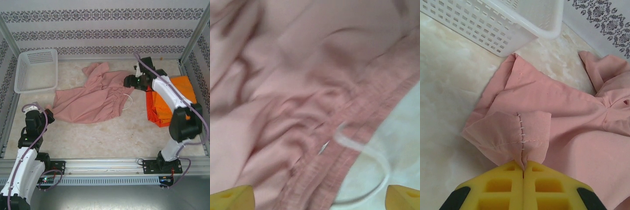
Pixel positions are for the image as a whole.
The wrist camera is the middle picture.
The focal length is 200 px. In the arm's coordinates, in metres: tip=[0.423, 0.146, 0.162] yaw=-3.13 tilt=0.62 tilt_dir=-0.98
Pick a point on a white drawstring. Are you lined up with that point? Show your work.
White drawstring: pixel (387, 172)
Spot straight below the gripper: (365, 156)
Offset right in the image ≈ 0.026 m
Offset up in the image ≈ -0.017 m
Image right, in the arm's axes = (cos(yaw), sin(yaw)) = (cos(-3.13), sin(-3.13)) = (-1.000, -0.012)
Image up, in the arm's axes = (-sin(yaw), cos(yaw)) = (0.012, -1.000)
Move = offset right × image right + offset up × image up = 0.026 × (-1.000, -0.012) + (-0.017) × (0.012, -1.000) = (-0.026, 0.017) m
Target = tip + move = (0.423, 0.146) + (-0.026, 0.017) = (0.397, 0.163) m
Length of the move = √((-0.026)² + 0.017²) = 0.031 m
Lined up (within 0.02 m)? 0.031 ≥ 0.02, so no
